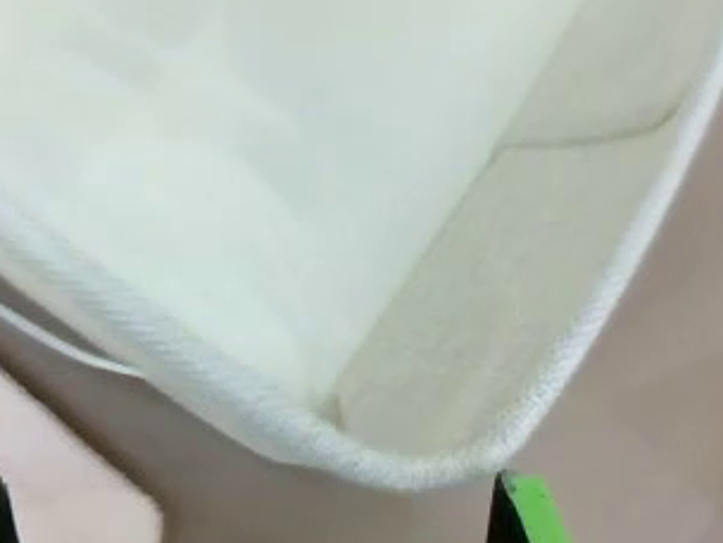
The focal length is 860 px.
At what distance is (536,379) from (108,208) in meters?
0.166

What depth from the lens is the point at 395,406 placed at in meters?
0.230

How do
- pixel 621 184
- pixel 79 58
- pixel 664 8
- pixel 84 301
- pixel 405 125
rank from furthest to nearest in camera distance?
pixel 405 125 > pixel 79 58 > pixel 664 8 > pixel 621 184 > pixel 84 301

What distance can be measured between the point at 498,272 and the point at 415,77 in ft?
0.342

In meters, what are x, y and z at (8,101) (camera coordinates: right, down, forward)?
(-0.118, -0.057, 0.270)

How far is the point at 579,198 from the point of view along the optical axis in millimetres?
215

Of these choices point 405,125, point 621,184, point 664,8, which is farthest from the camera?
point 405,125

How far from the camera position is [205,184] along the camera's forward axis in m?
0.284

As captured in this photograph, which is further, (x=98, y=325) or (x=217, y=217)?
(x=217, y=217)

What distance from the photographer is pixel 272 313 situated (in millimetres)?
284

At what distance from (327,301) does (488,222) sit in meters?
0.061

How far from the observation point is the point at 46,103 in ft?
0.899

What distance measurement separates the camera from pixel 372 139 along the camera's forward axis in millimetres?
302

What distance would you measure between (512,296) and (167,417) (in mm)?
125

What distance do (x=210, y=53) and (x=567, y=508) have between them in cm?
20.7

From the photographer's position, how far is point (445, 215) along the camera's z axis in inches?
11.99

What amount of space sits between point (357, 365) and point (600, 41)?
0.138 metres

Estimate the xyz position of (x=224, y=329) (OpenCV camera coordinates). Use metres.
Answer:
(-0.044, 0.019, 0.279)

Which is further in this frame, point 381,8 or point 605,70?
point 381,8

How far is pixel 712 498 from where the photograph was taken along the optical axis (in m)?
0.323

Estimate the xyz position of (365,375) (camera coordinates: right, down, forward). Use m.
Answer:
(0.001, 0.033, 0.277)

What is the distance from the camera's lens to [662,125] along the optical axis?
0.193 m

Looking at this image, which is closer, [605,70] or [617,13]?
[605,70]
